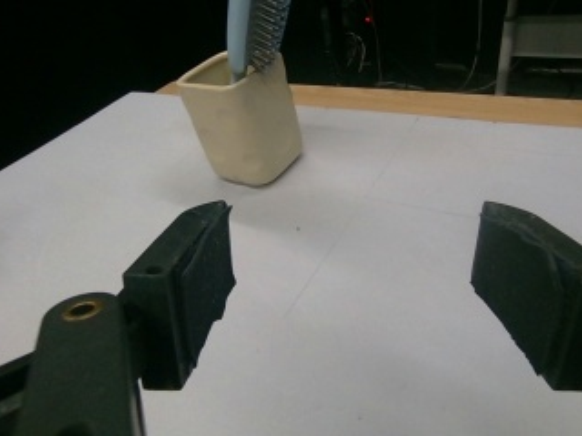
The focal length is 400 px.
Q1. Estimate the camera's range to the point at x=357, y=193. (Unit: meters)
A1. Looks like 0.357 m.

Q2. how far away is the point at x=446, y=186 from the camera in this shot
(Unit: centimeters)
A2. Around 33.5 cm.

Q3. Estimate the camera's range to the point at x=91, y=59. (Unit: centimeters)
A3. The point at x=91, y=59 sits about 126.7 cm away.

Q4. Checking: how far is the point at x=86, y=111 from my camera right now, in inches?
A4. Depth: 50.4 in.

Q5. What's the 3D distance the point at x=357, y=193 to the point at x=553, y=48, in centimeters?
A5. About 149.4 cm, straight-line.

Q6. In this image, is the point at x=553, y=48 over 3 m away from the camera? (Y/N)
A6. N

